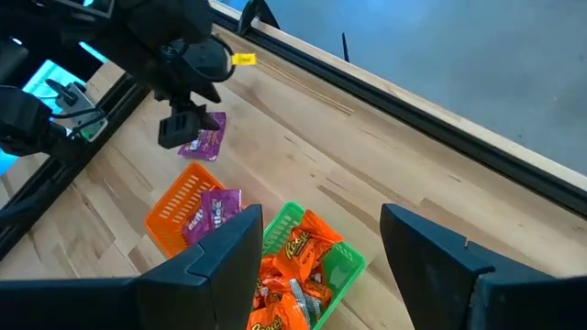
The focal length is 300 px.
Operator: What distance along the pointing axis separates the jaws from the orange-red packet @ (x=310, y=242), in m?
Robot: ~0.179 metres.
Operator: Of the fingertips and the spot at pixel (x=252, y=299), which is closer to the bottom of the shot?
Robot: The spot at pixel (x=252, y=299).
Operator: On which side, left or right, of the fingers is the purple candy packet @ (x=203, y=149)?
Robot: Left.
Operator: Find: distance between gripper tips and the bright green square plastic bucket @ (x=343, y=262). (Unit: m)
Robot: ~0.254 metres.
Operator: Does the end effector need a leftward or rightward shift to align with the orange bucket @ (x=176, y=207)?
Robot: Left.
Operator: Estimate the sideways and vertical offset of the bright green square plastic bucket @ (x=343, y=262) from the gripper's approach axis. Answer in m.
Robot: 0.038 metres to the right, 0.168 metres down.
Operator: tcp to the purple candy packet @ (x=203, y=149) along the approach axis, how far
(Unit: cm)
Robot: ~36.7 centimetres.
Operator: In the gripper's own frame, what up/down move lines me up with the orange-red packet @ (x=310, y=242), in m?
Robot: 0.135 metres down.
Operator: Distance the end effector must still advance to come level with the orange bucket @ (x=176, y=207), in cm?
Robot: ~28.8 centimetres.
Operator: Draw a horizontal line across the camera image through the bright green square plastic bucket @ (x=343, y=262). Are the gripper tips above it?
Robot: Yes.
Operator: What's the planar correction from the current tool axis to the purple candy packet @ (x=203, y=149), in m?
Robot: 0.170 metres to the left, 0.089 metres down.
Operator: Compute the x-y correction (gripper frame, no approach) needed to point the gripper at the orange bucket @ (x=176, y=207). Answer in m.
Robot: 0.192 metres to the left, 0.152 metres down.
